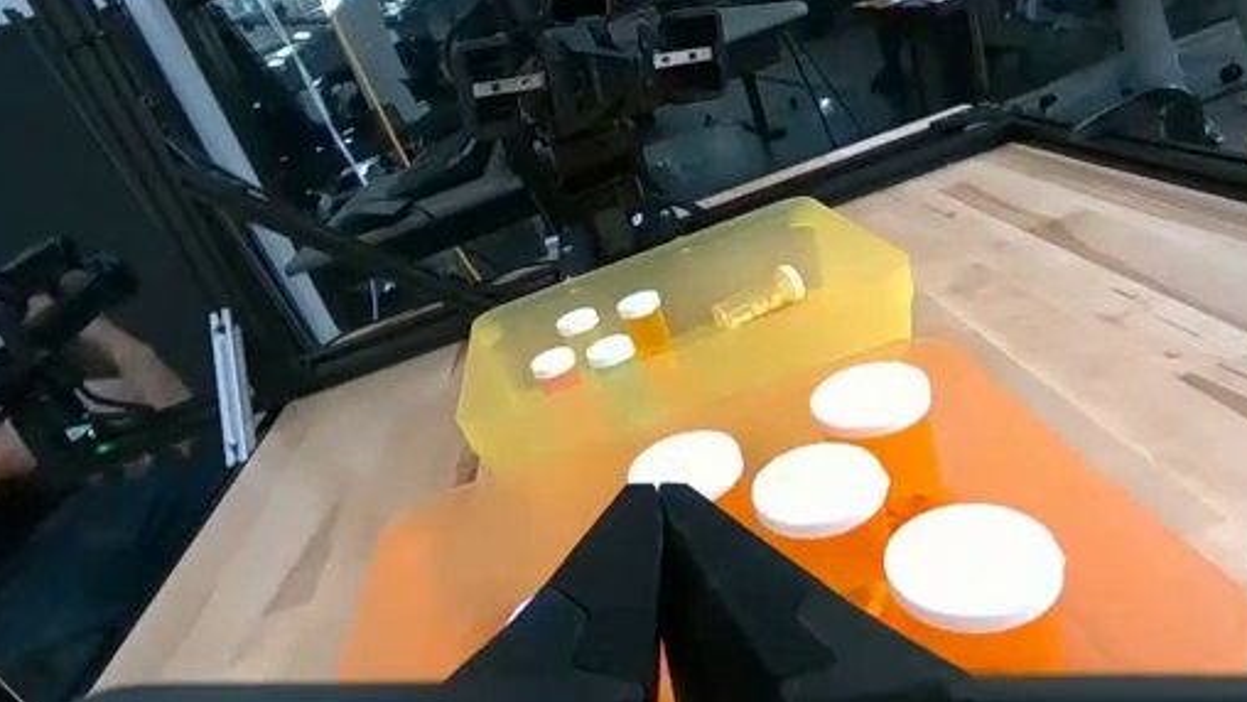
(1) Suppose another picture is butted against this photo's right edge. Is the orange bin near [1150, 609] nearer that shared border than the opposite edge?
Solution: yes
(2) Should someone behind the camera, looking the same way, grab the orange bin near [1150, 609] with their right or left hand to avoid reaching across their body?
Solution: right
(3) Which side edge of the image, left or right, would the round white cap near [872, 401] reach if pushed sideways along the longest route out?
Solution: left
